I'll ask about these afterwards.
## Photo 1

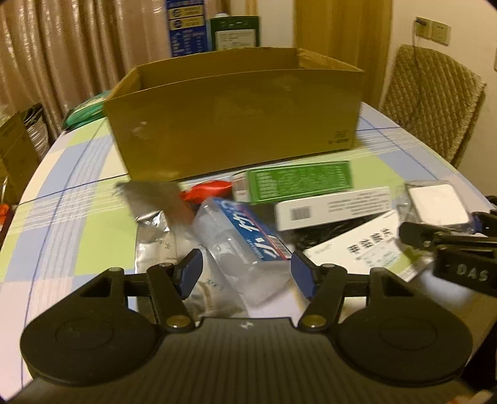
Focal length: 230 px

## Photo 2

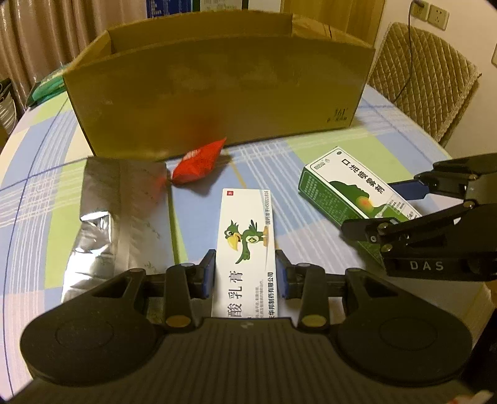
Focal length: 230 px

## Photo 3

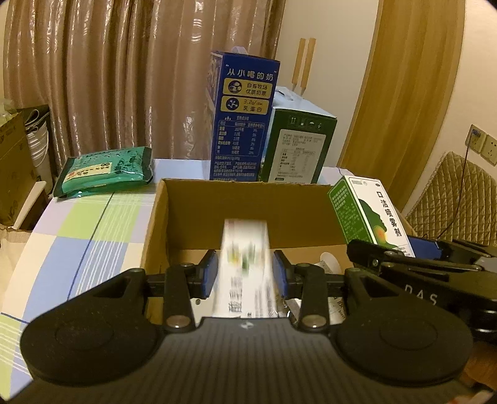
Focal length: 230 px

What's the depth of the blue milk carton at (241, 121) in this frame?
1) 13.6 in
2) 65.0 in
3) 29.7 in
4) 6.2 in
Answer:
1
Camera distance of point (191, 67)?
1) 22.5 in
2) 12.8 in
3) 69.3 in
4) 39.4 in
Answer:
4
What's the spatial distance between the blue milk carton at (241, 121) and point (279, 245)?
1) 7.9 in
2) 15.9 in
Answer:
1
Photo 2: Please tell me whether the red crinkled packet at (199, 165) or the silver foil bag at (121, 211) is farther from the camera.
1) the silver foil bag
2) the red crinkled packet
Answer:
2
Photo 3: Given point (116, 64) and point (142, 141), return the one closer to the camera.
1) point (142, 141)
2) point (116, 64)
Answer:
2
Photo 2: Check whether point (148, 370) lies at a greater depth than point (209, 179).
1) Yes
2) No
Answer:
2
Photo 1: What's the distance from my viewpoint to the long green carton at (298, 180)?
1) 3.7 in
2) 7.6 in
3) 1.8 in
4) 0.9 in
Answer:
2
